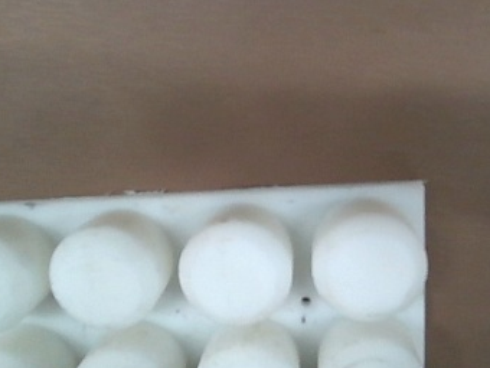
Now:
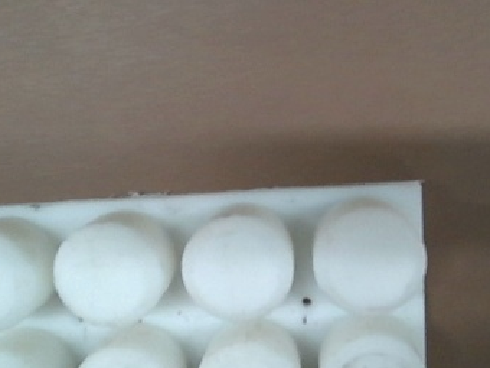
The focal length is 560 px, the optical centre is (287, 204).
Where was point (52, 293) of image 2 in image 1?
moved
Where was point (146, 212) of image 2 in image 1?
moved
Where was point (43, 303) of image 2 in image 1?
moved
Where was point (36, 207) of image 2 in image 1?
moved
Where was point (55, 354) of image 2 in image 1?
moved
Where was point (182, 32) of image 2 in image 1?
out of view
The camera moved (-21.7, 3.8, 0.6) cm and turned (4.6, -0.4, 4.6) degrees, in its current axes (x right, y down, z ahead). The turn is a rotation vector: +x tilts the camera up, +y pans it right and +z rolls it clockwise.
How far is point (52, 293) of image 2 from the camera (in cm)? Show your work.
Same point in image 1: it moved, so can't triangulate
Depth by eye ≈ 14.3 cm
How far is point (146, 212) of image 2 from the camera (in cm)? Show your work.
Same point in image 1: it moved, so can't triangulate
Depth by eye ≈ 13.9 cm
